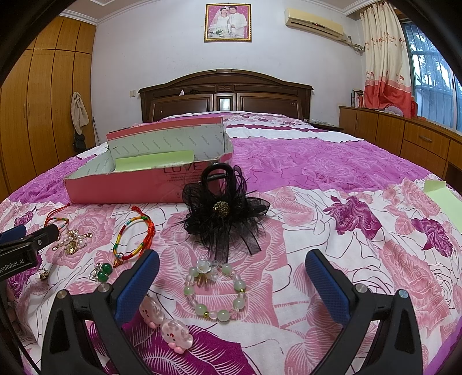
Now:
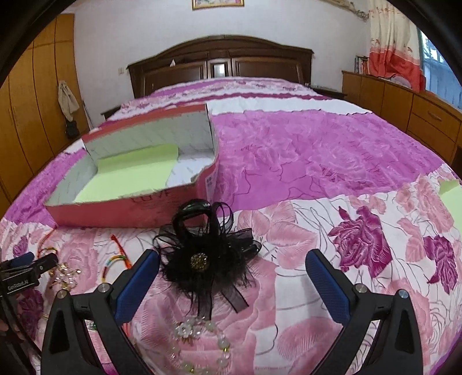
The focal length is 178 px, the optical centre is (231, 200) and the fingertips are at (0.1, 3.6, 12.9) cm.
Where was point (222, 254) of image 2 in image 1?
[239, 207]
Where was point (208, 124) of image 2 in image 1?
[222, 135]
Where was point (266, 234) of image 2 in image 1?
[272, 204]
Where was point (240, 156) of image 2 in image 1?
[247, 162]
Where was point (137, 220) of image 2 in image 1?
[160, 194]
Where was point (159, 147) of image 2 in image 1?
[177, 152]
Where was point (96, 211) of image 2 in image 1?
[123, 182]
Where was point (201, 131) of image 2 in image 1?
[216, 141]
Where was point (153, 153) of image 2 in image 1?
[170, 157]
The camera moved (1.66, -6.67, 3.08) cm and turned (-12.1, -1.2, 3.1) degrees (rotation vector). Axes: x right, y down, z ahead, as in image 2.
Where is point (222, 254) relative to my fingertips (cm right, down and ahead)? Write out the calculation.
In image 1: (239, 207)
Lens distortion: small
Without the rotation = (239, 207) rotated by (12.1, 1.2, -3.1) degrees = (242, 169)
Disparity in y = 169 - 254 = -85 px
Pixels from centre = 169 - 200 = -31 px
Depth = (focal length · move down - pixels from centre · move ahead) / disparity = (178 · (-6.67) - (-31) · 3.08) / (-85) = (-1187.26 - (-95.48)) / (-85) = -1091.78 / (-85) = 12.8 cm
Right of the camera ≈ -0.6 cm
Down from the camera ≈ 4.1 cm
From the fingertips = (right, down, depth) - fingertips = (-0.6, 4.1, 12.8) - (0.1, 3.6, 12.9) = (-0.7, 0.5, -0.1) cm
If I closed now, would that point be between the fingertips? yes
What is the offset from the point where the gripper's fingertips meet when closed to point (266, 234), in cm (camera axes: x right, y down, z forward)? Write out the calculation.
In image 1: (272, 204)
Lens distortion: small
Without the rotation = (272, 204) rotated by (12.1, 1.2, -3.1) degrees = (276, 164)
Disparity in y = 164 - 234 = -70 px
Pixels from centre = 164 - 200 = -36 px
Depth = (focal length · move down - pixels from centre · move ahead) / disparity = (178 · (-6.67) - (-36) · 3.08) / (-70) = (-1187.26 - (-110.88)) / (-70) = -1076.38 / (-70) = 15.4 cm
Right of the camera = (x - centre x) · depth / focal length = (266 - 231) · 15.4 / 178 = 3.0 cm
Down from the camera = (y - centre y) · depth / focal length = (234 - 200) · 15.4 / 178 = 2.9 cm
From the fingertips = (right, down, depth) - fingertips = (3.0, 2.9, 15.4) - (0.1, 3.6, 12.9) = (2.9, -0.7, 2.5) cm
If I closed now, would that point be between the fingertips? no
